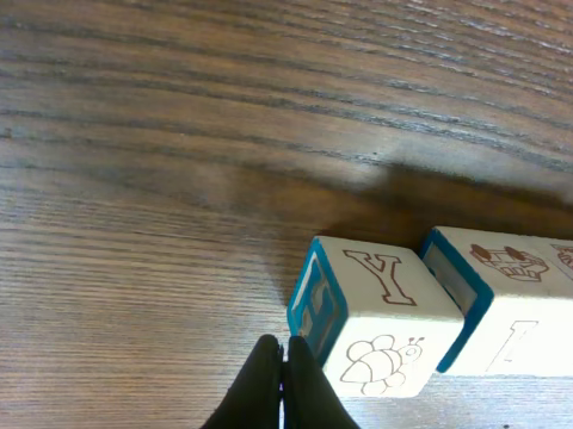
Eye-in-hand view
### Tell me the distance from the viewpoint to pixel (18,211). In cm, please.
8.8 cm

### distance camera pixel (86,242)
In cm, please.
9.5 cm

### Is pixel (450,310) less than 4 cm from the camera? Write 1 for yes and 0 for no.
0

